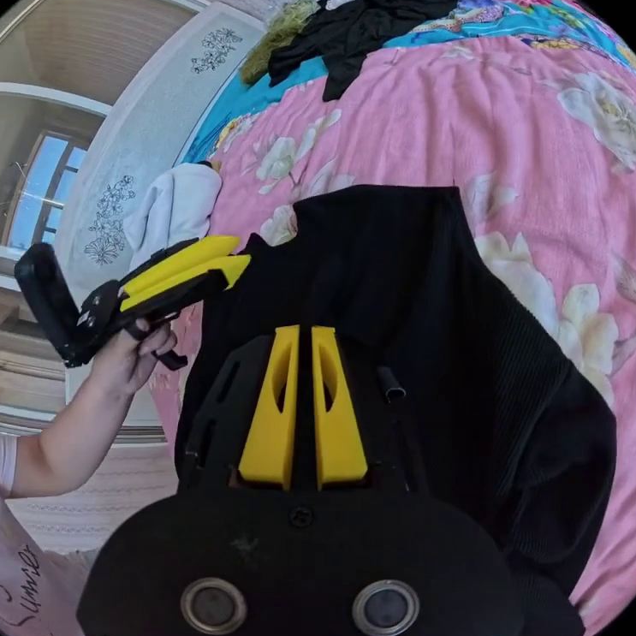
[request] Determine the distance from the surface at (446, 403) to the surface at (430, 354). In inches, please.
[reply] 1.3
[request] Camera distance of the surface at (468, 428), in inches?
[reply] 4.6
[request] Which is farther away in this picture, the surface at (153, 243) or the surface at (366, 449)?
[reply] surface at (153, 243)
[request] Tell me the distance between the camera and the surface at (324, 252). In inches, please.
[reply] 8.7
